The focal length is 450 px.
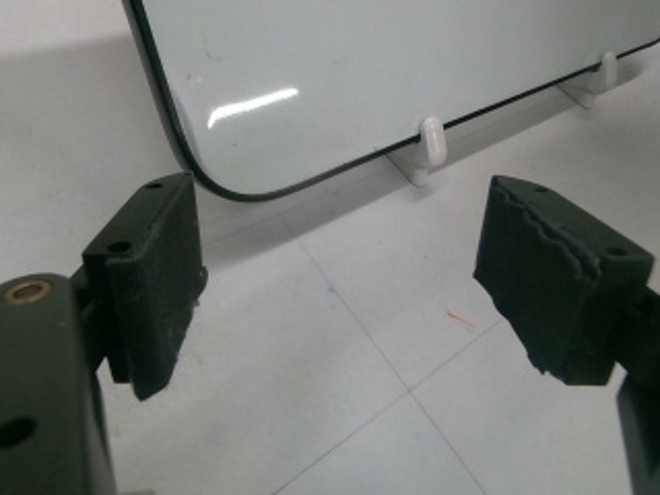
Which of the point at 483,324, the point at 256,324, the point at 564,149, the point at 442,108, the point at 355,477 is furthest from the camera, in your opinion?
the point at 564,149

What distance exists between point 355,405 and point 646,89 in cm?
35.0

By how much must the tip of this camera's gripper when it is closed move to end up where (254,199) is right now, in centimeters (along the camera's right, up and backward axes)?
(-2.9, 1.4, -5.8)

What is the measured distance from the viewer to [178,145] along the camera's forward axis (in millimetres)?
147

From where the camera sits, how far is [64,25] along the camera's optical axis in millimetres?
231

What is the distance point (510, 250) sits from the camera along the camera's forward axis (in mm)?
100

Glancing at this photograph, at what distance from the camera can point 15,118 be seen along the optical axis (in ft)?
0.629

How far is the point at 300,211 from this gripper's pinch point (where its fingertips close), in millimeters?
97

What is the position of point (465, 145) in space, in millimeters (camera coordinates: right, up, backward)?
(77, 58, -258)

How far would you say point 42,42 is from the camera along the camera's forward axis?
0.221 meters

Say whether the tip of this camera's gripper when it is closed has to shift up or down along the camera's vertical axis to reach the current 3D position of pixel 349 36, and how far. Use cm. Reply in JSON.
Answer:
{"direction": "up", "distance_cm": 7.8}

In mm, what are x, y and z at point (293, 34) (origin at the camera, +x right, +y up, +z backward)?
(-13, 77, -161)

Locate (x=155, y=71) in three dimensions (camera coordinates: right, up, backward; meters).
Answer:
(-0.054, 0.055, -0.137)

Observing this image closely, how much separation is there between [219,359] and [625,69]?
0.388 meters

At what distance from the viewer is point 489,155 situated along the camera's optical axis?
0.850 ft

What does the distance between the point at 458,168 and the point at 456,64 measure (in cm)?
5.5

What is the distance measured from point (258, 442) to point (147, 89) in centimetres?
17.6

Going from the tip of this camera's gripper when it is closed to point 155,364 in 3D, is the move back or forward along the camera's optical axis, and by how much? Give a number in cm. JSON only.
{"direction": "back", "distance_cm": 2.6}

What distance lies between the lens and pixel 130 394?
0.144 metres

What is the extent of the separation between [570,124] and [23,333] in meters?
0.324

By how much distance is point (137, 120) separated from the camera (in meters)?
0.208

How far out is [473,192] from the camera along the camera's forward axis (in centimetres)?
23.8

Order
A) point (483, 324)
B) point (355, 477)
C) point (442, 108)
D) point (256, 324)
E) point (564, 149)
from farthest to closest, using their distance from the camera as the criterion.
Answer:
point (564, 149), point (442, 108), point (483, 324), point (256, 324), point (355, 477)

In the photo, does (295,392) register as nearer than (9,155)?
Yes

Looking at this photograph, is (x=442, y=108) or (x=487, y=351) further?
(x=442, y=108)

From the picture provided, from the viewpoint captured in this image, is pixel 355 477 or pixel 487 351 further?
pixel 487 351
